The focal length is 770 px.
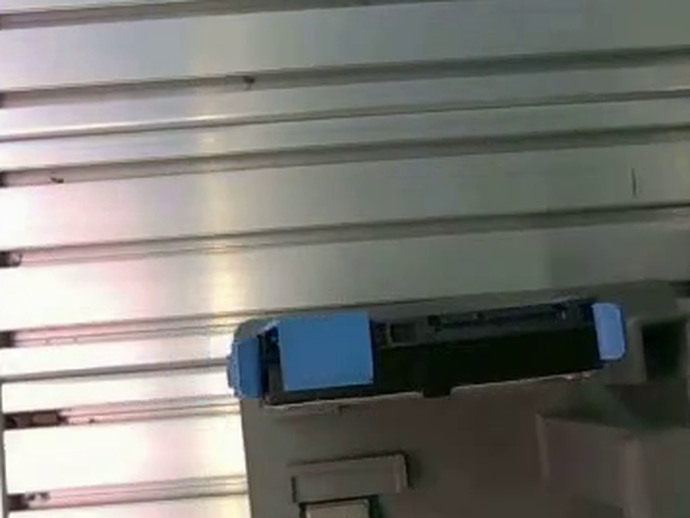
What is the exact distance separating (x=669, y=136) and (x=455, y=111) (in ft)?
0.364

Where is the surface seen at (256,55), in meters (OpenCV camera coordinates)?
(-0.045, -0.102, 0.401)

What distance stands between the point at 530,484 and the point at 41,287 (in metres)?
0.259

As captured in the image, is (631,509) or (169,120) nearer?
(631,509)

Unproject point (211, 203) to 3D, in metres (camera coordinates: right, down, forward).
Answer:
(-0.066, -0.027, 0.389)

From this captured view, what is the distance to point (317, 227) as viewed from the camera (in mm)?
387

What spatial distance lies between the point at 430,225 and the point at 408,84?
0.072m

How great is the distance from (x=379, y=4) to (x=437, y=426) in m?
0.215

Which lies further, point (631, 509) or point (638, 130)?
point (638, 130)

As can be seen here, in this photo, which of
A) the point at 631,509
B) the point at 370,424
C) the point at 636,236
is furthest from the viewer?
the point at 636,236

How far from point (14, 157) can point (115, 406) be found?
0.441ft

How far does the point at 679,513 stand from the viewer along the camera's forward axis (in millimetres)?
224

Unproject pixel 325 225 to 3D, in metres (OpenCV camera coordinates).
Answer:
(-0.009, -0.016, 0.387)

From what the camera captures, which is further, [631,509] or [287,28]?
[287,28]

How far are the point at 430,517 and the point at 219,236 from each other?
172mm

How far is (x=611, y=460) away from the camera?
0.251 meters

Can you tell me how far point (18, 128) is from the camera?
39.5 cm

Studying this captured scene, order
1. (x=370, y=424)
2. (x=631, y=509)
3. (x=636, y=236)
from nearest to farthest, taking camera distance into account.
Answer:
(x=631, y=509) → (x=370, y=424) → (x=636, y=236)

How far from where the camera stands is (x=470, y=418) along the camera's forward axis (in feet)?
1.193

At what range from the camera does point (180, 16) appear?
0.405 metres

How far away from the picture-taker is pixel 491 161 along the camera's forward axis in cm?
39.2

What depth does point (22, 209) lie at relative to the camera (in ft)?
1.275

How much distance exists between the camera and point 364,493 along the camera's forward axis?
1.154 feet
